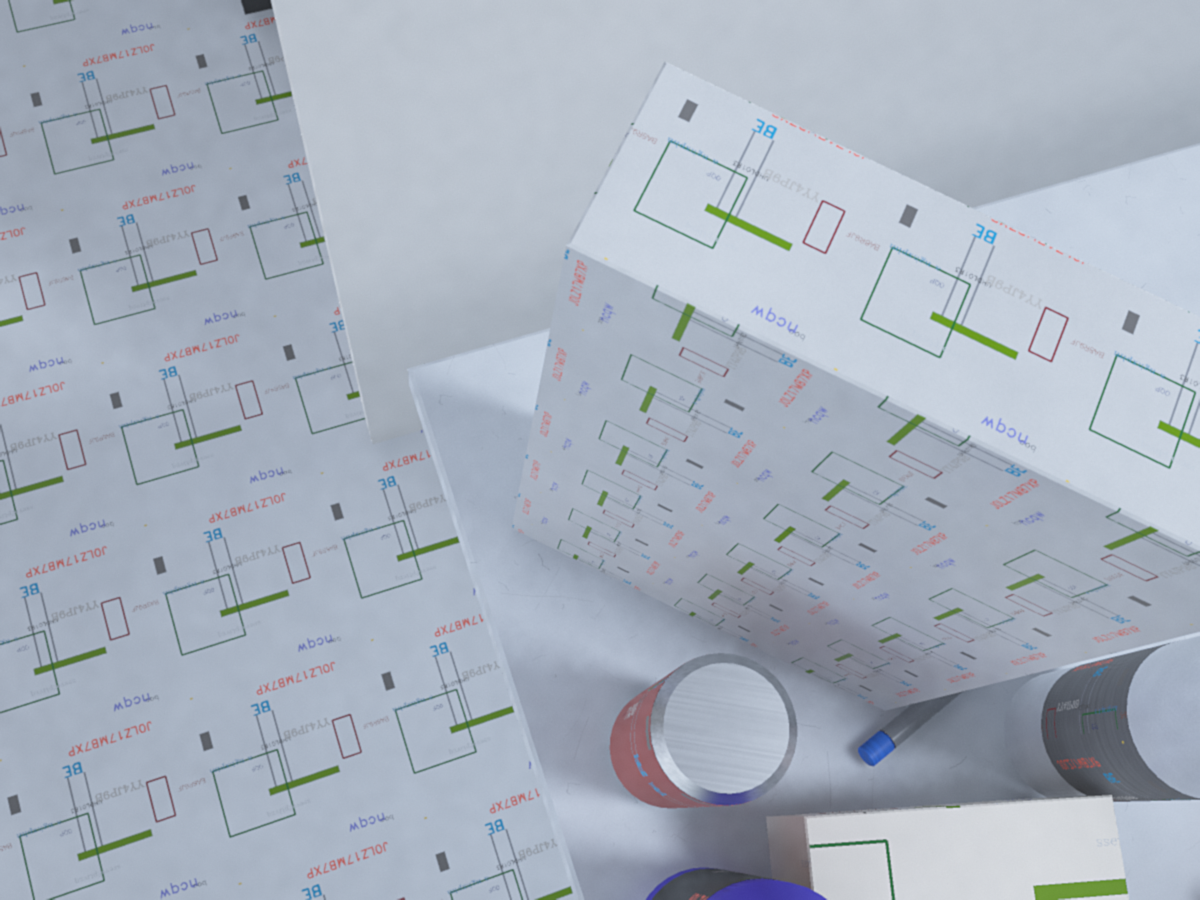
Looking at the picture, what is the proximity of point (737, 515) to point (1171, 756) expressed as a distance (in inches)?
7.36

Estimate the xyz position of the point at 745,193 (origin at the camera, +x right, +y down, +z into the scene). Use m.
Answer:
(0.035, -0.062, 0.312)

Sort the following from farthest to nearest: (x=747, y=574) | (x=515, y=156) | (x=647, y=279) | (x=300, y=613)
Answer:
1. (x=300, y=613)
2. (x=515, y=156)
3. (x=747, y=574)
4. (x=647, y=279)

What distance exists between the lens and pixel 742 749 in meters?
0.450

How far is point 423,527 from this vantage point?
4.267ft

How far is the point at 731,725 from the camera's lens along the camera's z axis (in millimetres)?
452

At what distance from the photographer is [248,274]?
4.444 feet

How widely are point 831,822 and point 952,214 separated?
285mm

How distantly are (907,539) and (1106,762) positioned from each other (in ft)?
0.652

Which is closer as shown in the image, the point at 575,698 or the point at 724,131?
the point at 724,131

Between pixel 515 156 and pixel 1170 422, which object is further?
pixel 515 156

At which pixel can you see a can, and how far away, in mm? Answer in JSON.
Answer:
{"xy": [705, 735], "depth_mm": 450}

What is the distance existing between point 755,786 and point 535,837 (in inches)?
32.71

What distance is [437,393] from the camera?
614 millimetres

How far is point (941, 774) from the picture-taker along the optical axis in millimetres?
590

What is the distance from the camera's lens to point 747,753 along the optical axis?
45.0cm

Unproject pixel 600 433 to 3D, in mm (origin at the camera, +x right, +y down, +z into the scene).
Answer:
(0, -5, 417)

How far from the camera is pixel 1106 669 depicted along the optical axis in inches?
20.60
